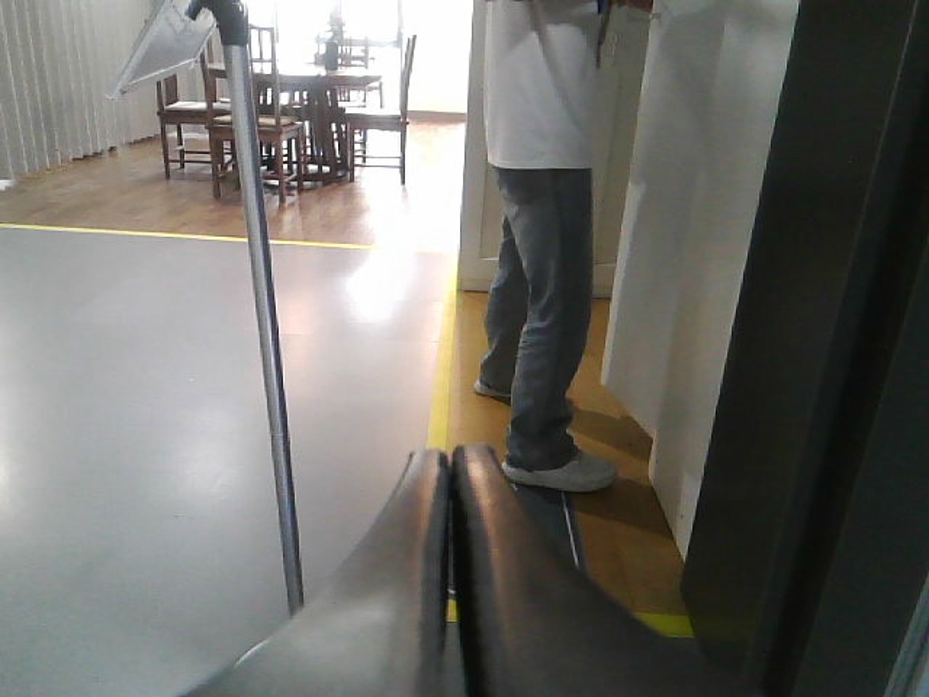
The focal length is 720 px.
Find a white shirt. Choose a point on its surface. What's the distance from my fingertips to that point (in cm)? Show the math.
Where the fingertips would meet: pixel (450, 495), depth ≈ 12.0 cm
White shirt: pixel (540, 57), depth ≈ 139.4 cm
Ahead = object depth - fingertip depth = 139.4 - 12.0 = 127.4 cm
Right of the fingertips ≈ 17.8 cm
Down from the fingertips ≈ -53.2 cm
Total distance = √(ahead² + right² + down²) = √(127.4² + 17.8² + (-53.2)²) = 139.2 cm
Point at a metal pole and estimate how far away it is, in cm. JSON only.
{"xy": [243, 124], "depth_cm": 77.8}
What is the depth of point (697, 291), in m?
1.502
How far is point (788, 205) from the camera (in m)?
1.012
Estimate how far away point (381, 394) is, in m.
2.173
